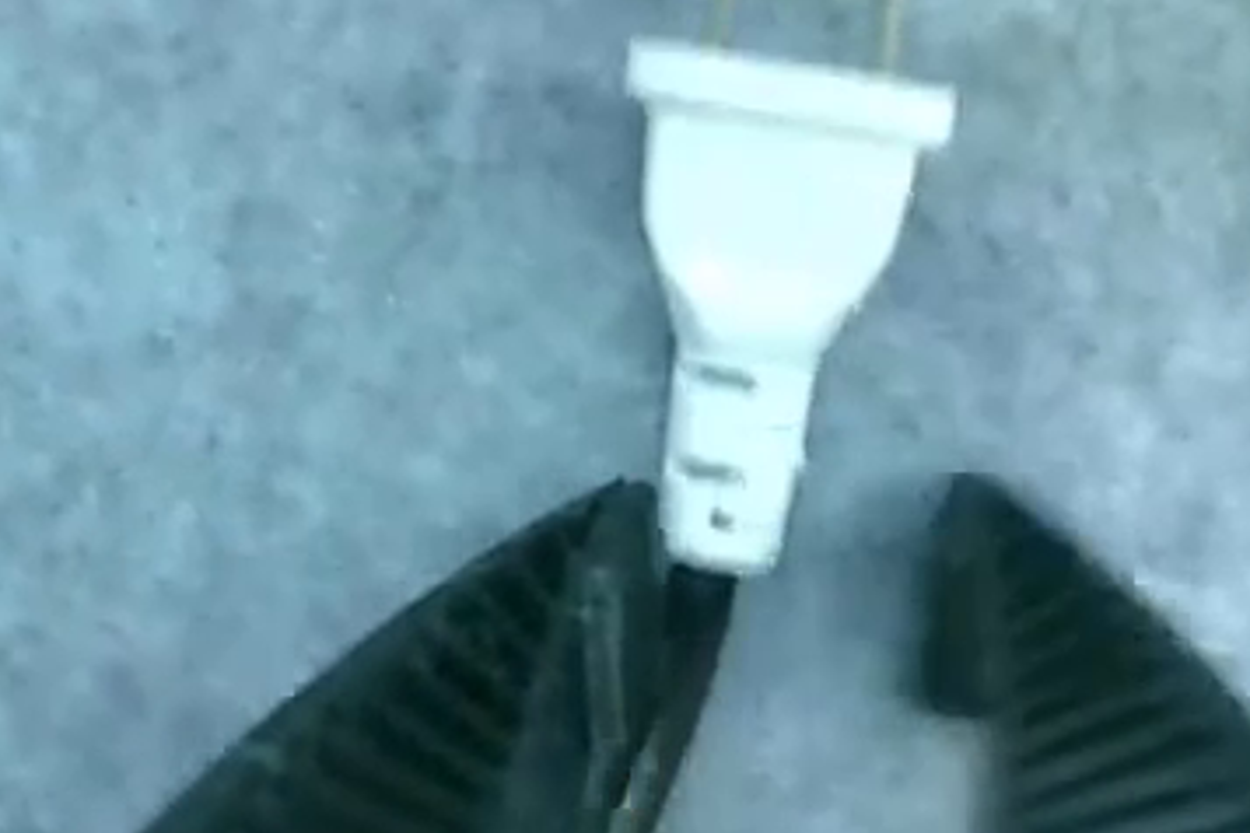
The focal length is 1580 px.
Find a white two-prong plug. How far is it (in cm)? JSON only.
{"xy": [779, 180], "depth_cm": 11.3}
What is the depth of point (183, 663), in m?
0.130
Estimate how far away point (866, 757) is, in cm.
12.7
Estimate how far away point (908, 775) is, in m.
0.127
